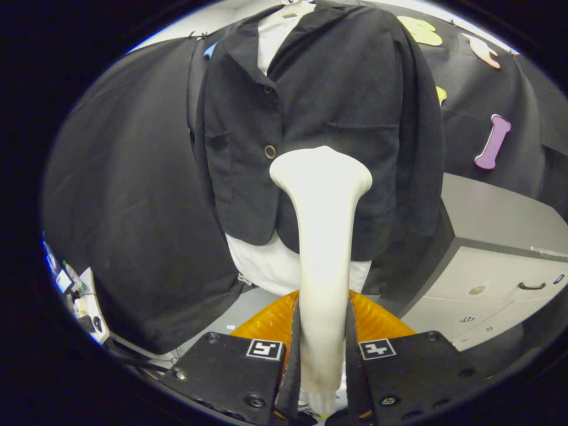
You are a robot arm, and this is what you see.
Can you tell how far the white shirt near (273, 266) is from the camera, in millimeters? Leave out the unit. 422
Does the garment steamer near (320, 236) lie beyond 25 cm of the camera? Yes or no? no
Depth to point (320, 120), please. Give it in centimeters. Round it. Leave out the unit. 24
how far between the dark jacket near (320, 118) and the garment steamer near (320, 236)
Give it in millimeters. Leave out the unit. 206
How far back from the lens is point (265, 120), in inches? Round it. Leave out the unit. 11
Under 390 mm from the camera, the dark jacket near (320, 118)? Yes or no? yes
